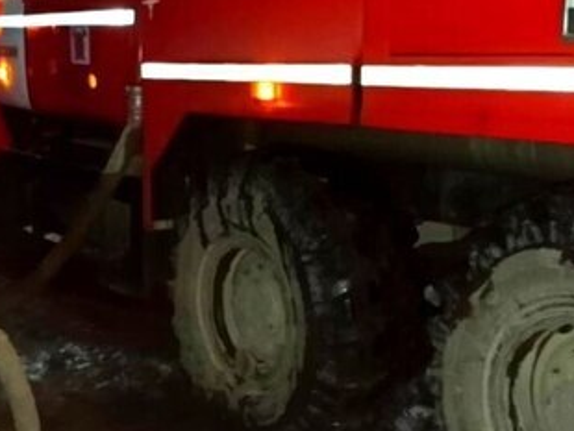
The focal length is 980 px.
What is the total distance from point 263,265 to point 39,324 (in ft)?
7.69

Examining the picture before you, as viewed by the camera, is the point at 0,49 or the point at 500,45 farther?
the point at 0,49

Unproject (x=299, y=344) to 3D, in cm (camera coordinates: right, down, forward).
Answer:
(4, 50, 384)

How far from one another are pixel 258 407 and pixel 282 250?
760 mm

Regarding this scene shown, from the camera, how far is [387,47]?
3213 mm

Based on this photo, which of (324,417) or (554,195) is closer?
(554,195)

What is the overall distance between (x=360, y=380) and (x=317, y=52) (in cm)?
122

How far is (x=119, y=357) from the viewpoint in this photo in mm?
5383

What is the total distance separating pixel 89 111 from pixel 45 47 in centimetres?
56

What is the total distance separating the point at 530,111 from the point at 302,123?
105cm

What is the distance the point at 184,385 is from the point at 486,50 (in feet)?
8.88

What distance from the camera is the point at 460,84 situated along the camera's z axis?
117 inches

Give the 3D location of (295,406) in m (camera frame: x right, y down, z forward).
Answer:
(0.03, 0.75, 3.91)

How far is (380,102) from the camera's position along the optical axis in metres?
3.25

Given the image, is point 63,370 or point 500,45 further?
point 63,370

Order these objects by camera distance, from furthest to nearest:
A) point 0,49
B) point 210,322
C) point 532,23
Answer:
point 0,49
point 210,322
point 532,23

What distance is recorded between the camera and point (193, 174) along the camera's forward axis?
440 centimetres

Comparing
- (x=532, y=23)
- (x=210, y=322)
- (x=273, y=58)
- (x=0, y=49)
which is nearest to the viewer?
(x=532, y=23)

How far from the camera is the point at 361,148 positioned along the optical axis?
357 cm

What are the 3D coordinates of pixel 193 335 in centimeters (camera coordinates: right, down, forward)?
(-43, 55, 448)

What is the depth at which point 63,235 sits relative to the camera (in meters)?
5.18

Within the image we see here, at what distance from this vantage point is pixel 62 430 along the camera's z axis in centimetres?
449

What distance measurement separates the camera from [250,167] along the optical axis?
398 centimetres
